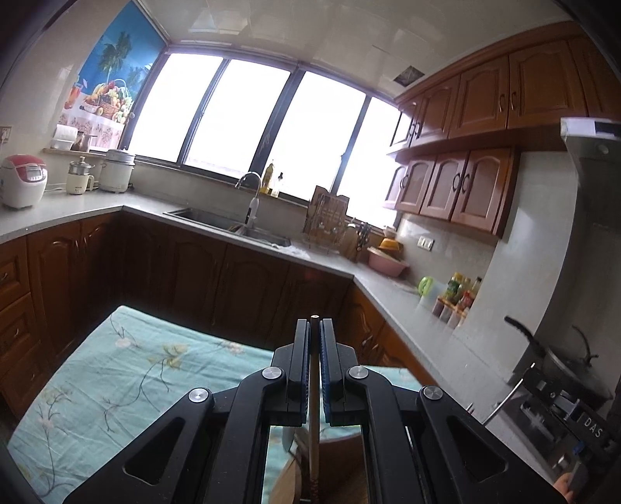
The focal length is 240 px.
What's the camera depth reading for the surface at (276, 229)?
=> 6 ft
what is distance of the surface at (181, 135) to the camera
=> 5 ft
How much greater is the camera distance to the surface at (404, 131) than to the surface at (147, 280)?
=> 1 ft
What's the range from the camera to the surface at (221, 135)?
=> 5 ft
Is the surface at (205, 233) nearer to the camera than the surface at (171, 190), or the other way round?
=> the surface at (205, 233)
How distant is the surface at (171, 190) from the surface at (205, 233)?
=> 3 ft
